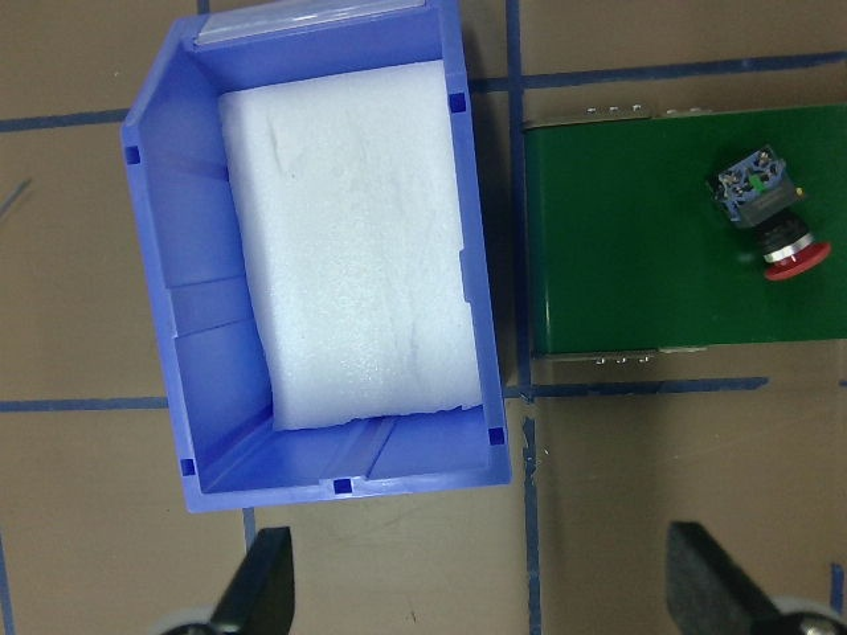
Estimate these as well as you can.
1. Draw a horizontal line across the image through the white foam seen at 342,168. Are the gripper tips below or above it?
In the image, the gripper tips are below the white foam seen at 342,168.
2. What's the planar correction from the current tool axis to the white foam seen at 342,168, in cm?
It's 7.7 centimeters to the left and 13.5 centimeters up.
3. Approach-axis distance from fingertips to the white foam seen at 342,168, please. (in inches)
12.1 inches in the pointing direction.
